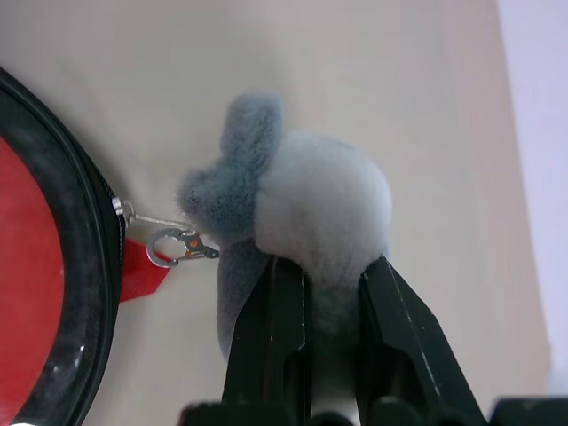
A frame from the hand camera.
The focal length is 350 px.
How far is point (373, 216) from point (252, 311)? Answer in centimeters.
Roughly 3.1 centimetres.
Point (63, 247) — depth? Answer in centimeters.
Roughly 13.2 centimetres.
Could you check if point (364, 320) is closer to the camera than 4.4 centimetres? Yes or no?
No.
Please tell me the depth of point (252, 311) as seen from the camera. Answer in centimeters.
Roughly 6.5 centimetres.
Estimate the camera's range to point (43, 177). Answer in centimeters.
Roughly 12.8 centimetres.
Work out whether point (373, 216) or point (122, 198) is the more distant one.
Point (122, 198).
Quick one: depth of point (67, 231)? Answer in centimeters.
Roughly 13.2 centimetres.
